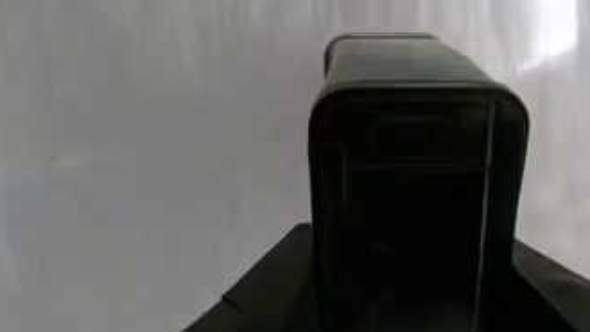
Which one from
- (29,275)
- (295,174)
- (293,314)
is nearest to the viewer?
(293,314)

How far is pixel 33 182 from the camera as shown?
0.257m

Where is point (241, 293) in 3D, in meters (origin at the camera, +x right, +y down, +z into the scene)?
(-0.007, 0.017, 0.078)

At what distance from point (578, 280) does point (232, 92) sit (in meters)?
0.173

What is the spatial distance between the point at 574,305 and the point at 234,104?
0.179 meters

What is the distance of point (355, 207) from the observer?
0.269ft

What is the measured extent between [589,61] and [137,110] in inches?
7.00

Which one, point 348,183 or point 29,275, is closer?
point 348,183

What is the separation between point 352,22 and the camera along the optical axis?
0.219m

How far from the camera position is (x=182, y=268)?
24.9 centimetres

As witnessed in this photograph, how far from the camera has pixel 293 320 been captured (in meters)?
0.073

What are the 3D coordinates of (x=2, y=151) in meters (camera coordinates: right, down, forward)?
(-0.125, -0.006, 0.258)

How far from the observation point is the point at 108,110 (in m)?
0.245

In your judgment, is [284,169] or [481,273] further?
[284,169]

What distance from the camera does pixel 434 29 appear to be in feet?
0.701

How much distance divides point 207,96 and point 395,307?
0.166 m

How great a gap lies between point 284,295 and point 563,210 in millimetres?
172

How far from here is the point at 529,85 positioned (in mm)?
210

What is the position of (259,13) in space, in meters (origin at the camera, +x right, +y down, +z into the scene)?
(-0.014, -0.060, 0.226)

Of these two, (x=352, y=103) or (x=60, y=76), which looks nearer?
(x=352, y=103)

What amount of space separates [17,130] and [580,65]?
9.05 inches

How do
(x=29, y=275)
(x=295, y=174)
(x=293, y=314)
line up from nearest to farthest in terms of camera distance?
(x=293, y=314)
(x=295, y=174)
(x=29, y=275)

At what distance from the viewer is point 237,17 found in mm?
228
